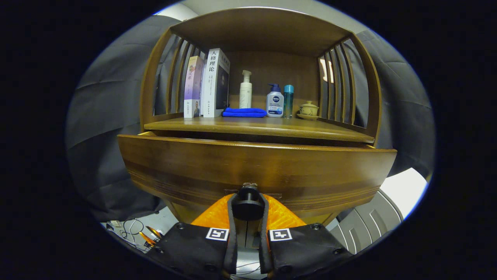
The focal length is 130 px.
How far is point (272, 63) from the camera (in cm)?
43.7
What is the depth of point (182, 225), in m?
0.064
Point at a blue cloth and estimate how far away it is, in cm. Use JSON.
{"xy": [244, 112], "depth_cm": 37.6}
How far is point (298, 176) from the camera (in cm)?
14.2
